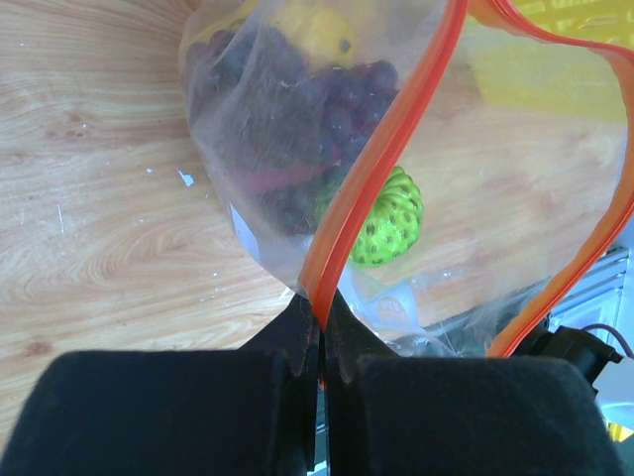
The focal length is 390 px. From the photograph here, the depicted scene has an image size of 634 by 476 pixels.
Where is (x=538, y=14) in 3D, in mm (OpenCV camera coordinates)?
(161, -170, 286)

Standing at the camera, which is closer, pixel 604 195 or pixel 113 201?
pixel 113 201

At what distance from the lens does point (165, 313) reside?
1.086 feet

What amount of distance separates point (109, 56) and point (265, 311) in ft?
0.80

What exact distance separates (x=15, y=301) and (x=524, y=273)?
0.57m

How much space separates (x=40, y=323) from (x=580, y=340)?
20.86 inches

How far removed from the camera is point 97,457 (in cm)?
2.9

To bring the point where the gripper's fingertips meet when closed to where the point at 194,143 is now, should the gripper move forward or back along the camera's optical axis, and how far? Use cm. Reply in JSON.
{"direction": "forward", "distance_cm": 15.0}

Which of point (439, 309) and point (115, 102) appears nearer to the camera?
point (115, 102)

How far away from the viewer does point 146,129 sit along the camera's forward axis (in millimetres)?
287

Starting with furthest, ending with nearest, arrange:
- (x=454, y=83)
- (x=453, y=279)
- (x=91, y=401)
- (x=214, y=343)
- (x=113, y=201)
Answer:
(x=453, y=279)
(x=454, y=83)
(x=214, y=343)
(x=113, y=201)
(x=91, y=401)

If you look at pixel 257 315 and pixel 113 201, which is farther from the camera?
pixel 257 315

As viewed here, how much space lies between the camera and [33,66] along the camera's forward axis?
248mm

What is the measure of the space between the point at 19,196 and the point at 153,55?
5.34 inches

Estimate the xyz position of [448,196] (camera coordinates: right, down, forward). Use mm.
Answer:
(142, -50, 437)

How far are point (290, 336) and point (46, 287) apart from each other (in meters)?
0.28

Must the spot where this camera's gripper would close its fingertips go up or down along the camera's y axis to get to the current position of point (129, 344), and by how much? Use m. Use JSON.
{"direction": "down", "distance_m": 0.068}

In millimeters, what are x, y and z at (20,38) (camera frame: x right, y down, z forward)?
(-191, -128, 242)

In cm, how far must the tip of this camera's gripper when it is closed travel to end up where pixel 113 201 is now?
21.6

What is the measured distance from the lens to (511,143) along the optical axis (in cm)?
45.9

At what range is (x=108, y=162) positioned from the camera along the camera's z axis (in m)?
0.28

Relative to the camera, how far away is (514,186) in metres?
0.48

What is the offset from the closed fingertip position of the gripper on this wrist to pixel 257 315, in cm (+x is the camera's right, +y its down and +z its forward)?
(-6.2, 5.3, 22.1)

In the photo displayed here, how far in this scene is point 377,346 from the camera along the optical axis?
0.09 meters

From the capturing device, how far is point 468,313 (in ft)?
1.67

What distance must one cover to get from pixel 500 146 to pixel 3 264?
489 millimetres

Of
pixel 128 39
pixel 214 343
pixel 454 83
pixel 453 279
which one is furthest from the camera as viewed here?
pixel 453 279
